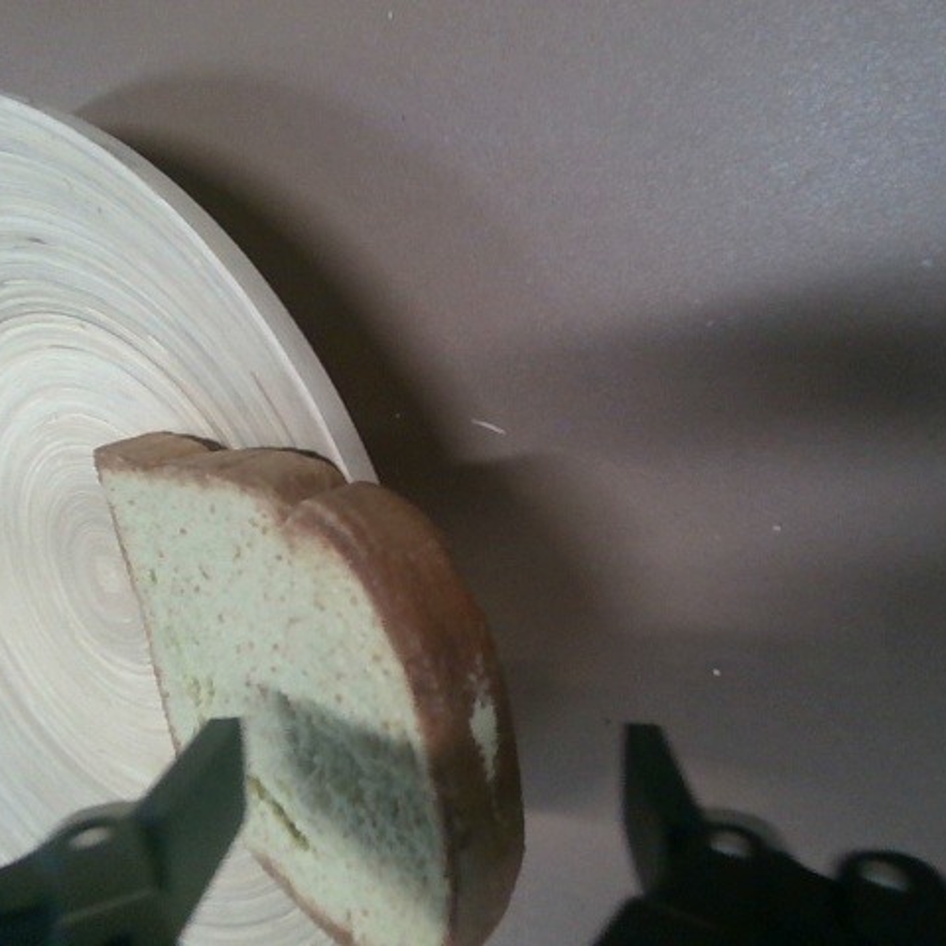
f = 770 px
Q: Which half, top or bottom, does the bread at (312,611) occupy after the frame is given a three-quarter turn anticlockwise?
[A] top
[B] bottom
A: A
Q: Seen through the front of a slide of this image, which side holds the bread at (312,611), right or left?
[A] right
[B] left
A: B
